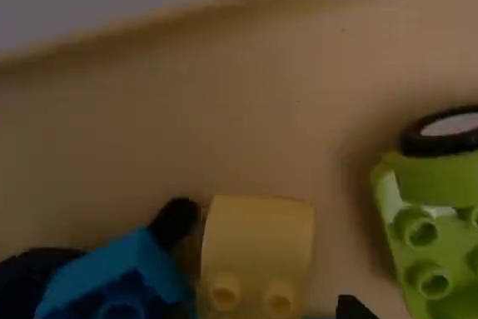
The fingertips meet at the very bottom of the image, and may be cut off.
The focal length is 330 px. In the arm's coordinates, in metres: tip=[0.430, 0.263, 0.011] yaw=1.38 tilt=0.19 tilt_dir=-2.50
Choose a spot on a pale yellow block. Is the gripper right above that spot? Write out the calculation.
Pale yellow block: pixel (256, 245)
Spot straight below the gripper: (264, 315)
Offset right in the image: about -0.002 m
Offset up in the image: about 0.020 m
Image right, in the arm's axes = (cos(yaw), sin(yaw)) = (cos(1.38), sin(1.38)) = (0.190, 0.982)
Image up, in the arm's axes = (-sin(yaw), cos(yaw)) = (-0.982, 0.190)
Move = offset right * image right + offset up * image up = -0.002 * (0.190, 0.982) + 0.020 * (-0.982, 0.190) = (-0.020, 0.002) m
Goal = tip + move = (0.430, 0.263) + (-0.020, 0.002) = (0.410, 0.265) m
Length of the move = sqrt((-0.020)^2 + 0.002^2) = 0.02010 m
Lined up (within 0.02 m)? 0.02010 >= 0.02, so no
